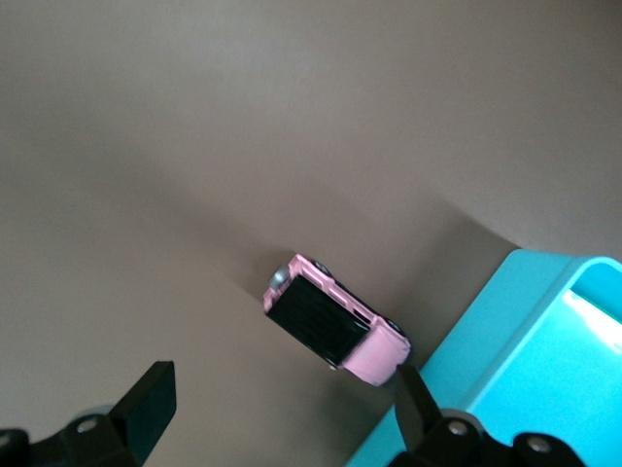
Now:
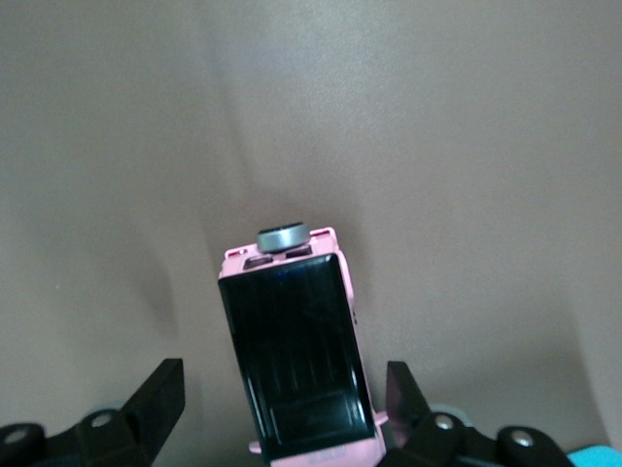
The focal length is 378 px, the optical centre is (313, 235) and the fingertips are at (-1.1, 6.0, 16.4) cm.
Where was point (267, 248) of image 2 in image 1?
[275, 287]
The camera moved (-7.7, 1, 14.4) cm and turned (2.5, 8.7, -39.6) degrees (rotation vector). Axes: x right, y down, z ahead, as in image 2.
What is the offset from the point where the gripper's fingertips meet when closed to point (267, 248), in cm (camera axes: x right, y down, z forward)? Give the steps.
Match in image 1: (275, 287)
Lens distortion: small
With the camera's turn undone = (275, 287) rotated by (-2.5, -8.7, 39.6) degrees = (189, 247)
Parallax in x = 189 - 267 = -78 px
Pixels from centre = 189 - 313 = -124 px
Depth = (focal length * move right - pixels from centre * move ahead) / parallax = (378 * (-7.7) - (-124) * 14.4) / (-78) = (-2910.6 - (-1785.6)) / (-78) = -1125 / (-78) = 14.4 cm
Right of the camera = (x - centre x) * depth / focal length = (267 - 313) * 14.4 / 378 = -1.8 cm
Down from the camera = (y - centre y) * depth / focal length = (248 - 235) * 14.4 / 378 = 0.5 cm
From the fingertips = (right, down, depth) - fingertips = (-1.8, 0.5, 14.4) - (-1.1, 6.0, 16.4) = (-0.7, -5.5, -2.0) cm
Between the fingers? no
